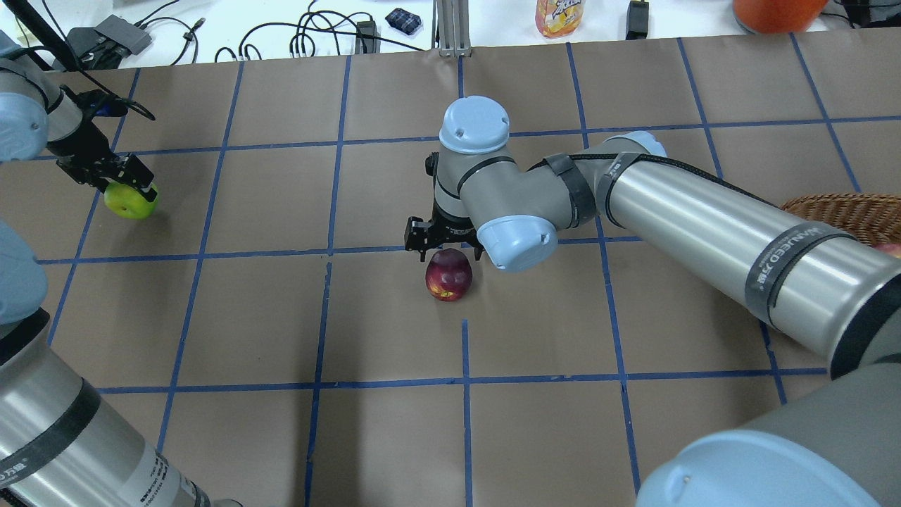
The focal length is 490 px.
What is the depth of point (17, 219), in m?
0.958
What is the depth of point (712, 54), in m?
1.037
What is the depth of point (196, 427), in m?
0.778
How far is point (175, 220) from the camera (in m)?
0.942
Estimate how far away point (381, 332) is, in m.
0.827
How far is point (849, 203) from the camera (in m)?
0.808
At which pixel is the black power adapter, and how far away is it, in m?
(372, 45), 1.166 m
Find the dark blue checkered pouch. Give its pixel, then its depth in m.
(407, 22), 1.210 m
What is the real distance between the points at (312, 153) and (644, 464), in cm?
80.5
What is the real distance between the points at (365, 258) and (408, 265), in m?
0.079
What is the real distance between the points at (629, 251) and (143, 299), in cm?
86.5
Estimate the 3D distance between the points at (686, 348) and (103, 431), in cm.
76.9
